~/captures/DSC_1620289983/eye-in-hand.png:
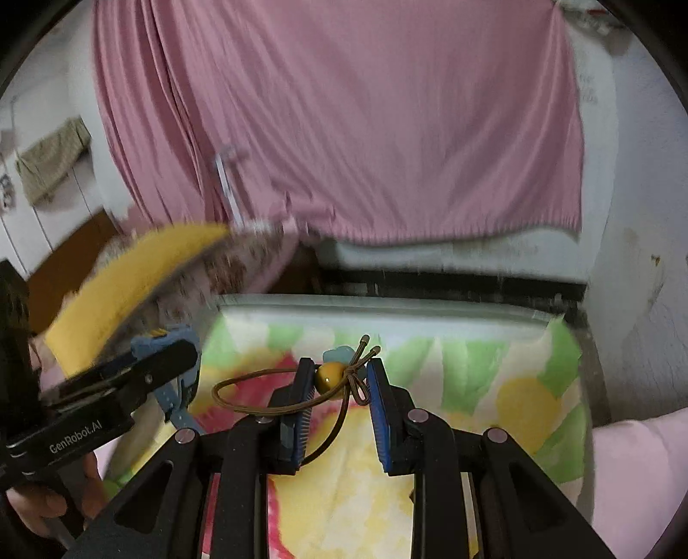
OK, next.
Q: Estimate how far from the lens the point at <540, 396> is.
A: 14.8 centimeters
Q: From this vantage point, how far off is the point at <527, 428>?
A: 13.7 centimeters
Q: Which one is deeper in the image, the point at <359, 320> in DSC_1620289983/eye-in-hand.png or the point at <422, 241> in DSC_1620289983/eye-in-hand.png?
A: the point at <422, 241> in DSC_1620289983/eye-in-hand.png
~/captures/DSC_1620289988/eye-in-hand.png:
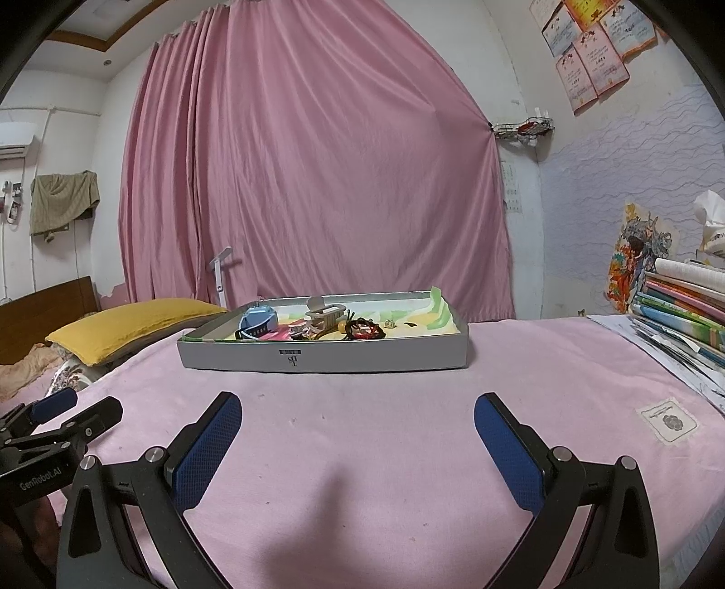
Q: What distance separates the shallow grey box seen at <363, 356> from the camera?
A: 27.3 centimeters
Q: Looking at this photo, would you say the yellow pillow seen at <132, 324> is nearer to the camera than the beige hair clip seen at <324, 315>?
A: no
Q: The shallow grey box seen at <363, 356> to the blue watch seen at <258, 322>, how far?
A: 21.5 centimeters
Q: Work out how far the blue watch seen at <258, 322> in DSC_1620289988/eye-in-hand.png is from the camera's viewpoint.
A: 41.5 centimeters
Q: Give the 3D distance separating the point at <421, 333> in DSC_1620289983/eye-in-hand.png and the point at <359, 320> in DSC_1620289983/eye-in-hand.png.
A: 5.7 centimeters
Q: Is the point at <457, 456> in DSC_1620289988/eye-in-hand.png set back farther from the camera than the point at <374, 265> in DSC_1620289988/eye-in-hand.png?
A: no
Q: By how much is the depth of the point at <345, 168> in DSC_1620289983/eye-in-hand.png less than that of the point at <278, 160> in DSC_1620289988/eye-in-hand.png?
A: 26.9 centimeters
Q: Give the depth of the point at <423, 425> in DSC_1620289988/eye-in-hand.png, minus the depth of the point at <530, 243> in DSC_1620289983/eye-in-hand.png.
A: -71.2 centimeters
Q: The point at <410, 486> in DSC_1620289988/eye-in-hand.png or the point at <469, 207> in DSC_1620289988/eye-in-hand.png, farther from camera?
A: the point at <469, 207> in DSC_1620289988/eye-in-hand.png
